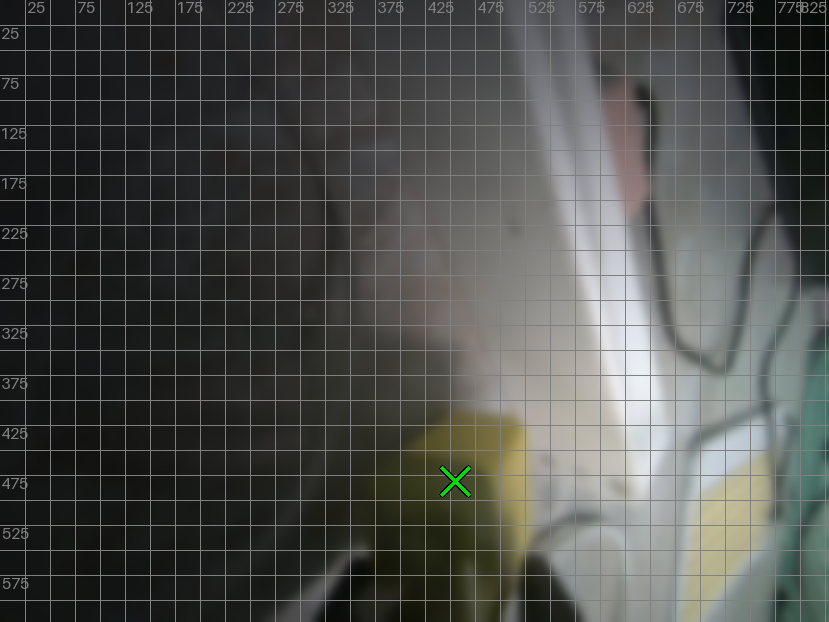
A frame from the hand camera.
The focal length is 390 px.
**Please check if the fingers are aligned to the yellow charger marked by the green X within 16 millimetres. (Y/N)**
N

